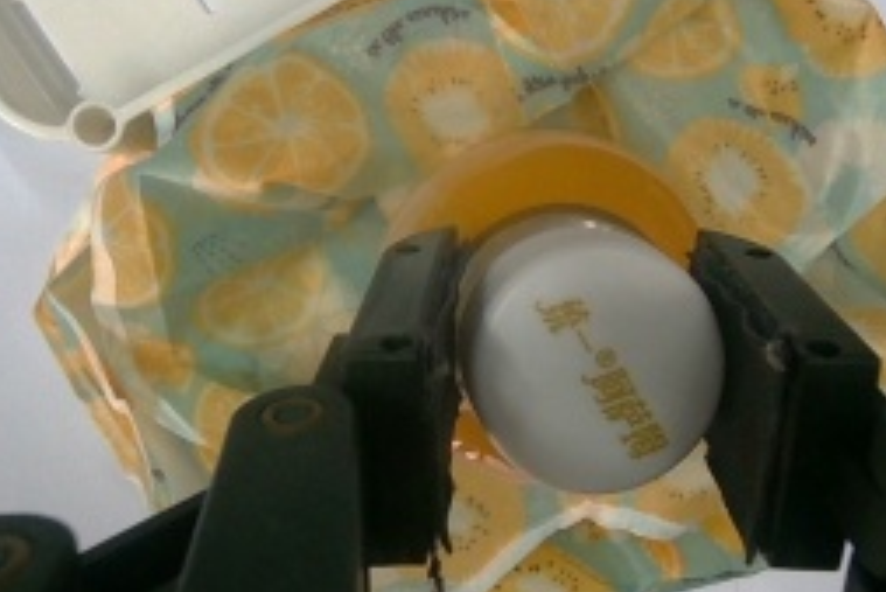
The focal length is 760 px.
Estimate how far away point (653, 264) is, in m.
0.09
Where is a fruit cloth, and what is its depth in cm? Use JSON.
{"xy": [628, 22], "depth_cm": 23.8}
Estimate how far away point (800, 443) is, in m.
0.08
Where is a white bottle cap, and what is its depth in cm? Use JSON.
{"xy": [590, 345], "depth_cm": 8.6}
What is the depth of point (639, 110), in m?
0.26
